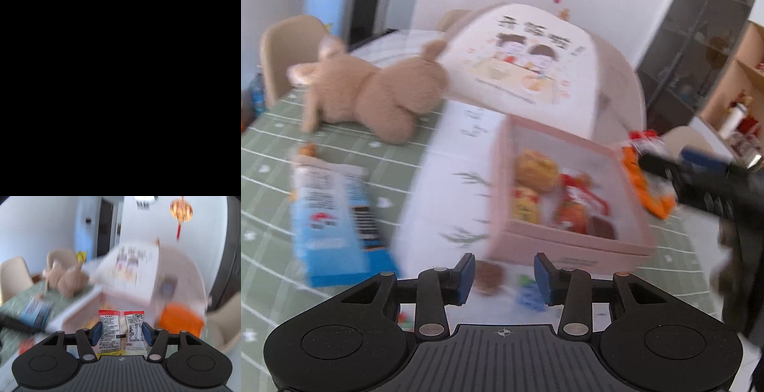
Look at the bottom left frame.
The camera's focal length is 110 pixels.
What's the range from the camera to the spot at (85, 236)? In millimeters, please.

Roughly 2660mm from the viewpoint.

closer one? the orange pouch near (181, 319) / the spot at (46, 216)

The orange pouch near (181, 319) is nearer the lens.

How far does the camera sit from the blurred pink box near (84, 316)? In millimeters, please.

Around 317mm.

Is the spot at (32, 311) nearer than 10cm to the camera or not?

No.

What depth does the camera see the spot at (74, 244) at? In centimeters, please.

Depth: 239.4cm.

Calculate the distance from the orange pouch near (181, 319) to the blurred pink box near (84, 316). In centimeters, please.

Roughly 28.7cm in a straight line.

